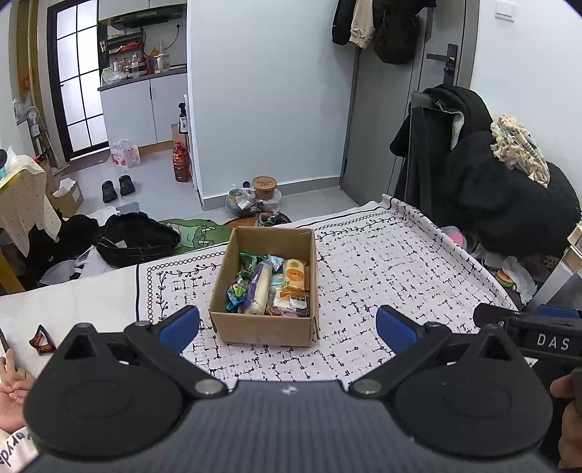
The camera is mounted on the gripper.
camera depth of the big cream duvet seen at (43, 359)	not in view
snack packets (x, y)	(271, 287)
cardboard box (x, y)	(262, 329)
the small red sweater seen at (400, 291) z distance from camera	not found
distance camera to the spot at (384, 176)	1411mm
